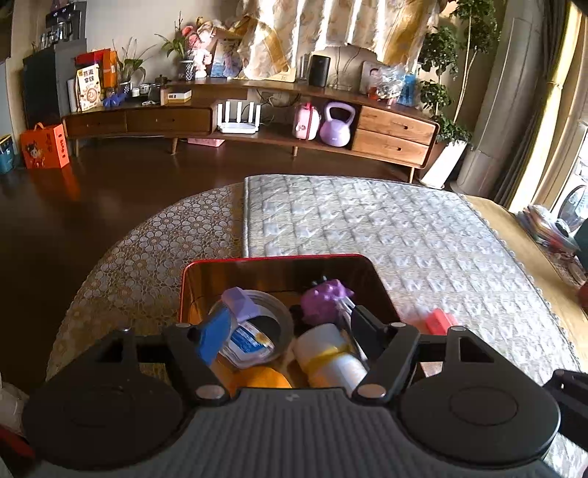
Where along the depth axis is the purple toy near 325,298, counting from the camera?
23.8 centimetres
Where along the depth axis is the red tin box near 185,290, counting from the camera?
22.3 centimetres
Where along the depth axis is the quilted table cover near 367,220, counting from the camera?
43.9 centimetres
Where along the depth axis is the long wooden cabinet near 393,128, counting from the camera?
145.5 centimetres
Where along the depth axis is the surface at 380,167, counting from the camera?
180.5 centimetres
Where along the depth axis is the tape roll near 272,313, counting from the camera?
24.3 centimetres
